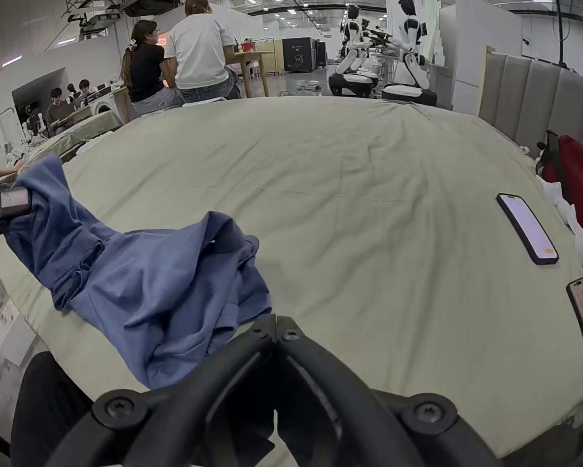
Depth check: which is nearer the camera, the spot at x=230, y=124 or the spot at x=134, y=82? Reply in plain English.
The spot at x=230, y=124, I think.
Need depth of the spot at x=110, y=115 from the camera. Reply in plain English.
1463 millimetres from the camera.
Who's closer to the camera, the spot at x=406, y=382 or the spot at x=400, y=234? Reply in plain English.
Pretty sure it's the spot at x=406, y=382.
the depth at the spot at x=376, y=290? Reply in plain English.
Close to 203 millimetres.
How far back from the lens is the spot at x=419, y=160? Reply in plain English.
The depth is 392 millimetres.
